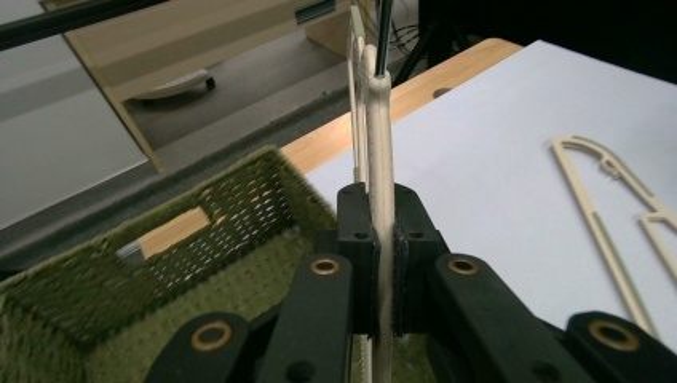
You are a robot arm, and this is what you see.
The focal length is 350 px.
In the real scene, the surface at (56, 273) and the surface at (13, 152) are separated by 1159 millimetres, point to point.
The surface at (34, 197) sits 1212 millimetres from the camera.
The vector from the surface at (551, 106) to the surface at (34, 197) has a length of 1569 millimetres.
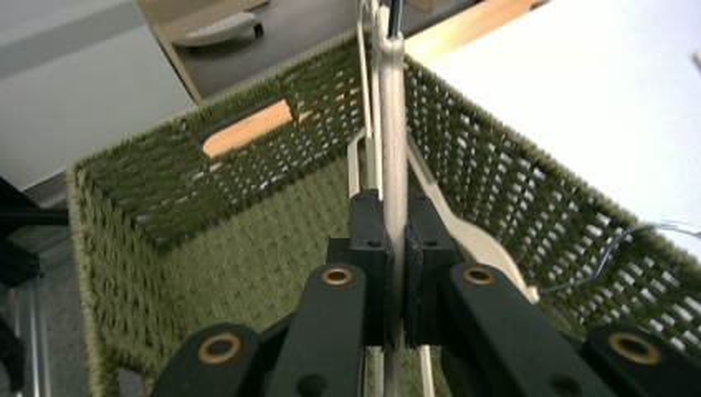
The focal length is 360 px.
In the real scene, the surface at (424, 225) and the surface at (561, 235) are separated by 175 millimetres, point to point.
The surface at (235, 234) sits 339 millimetres from the camera.
The vector from the surface at (437, 111) to the surface at (179, 68) has a length of 1265 millimetres.
